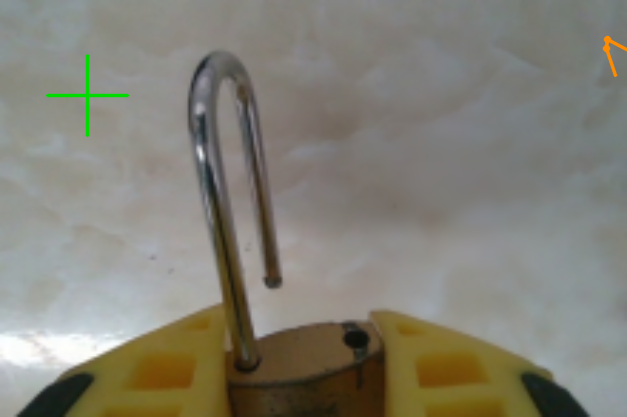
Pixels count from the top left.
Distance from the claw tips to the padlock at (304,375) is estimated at 0.018 m.
